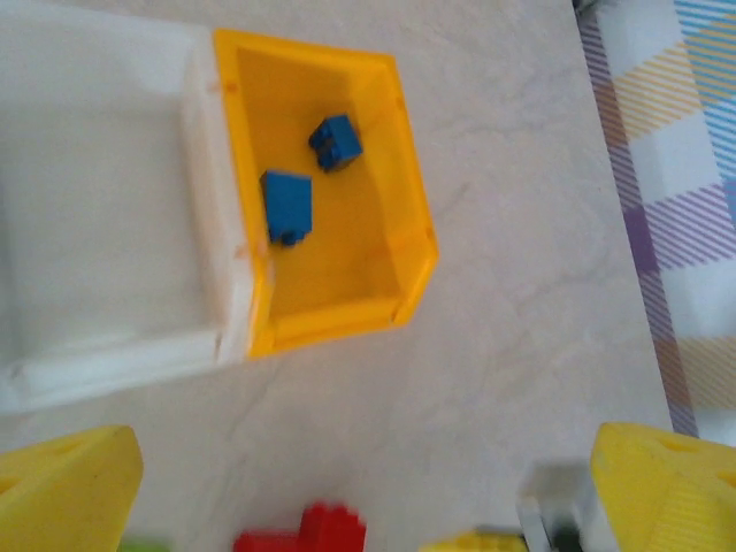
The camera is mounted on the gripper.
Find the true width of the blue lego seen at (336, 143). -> Approx. 3.3 centimeters
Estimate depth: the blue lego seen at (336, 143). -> Approx. 32.0 centimeters
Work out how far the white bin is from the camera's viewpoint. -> Approx. 27.0 centimeters
